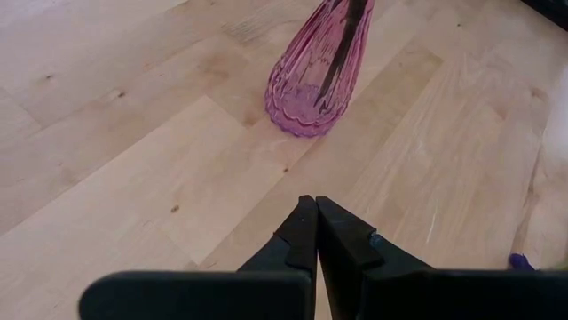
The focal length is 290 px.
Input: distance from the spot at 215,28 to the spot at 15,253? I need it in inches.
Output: Somewhere around 8.8 inches.
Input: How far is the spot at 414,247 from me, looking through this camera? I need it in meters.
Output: Close to 0.217 meters.
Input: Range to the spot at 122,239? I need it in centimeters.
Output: I'd say 17.5 centimeters.
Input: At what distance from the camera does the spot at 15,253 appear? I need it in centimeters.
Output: Maybe 16.0 centimeters.
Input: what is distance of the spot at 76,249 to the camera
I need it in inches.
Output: That's 6.6 inches.
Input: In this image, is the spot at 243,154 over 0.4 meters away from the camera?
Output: no
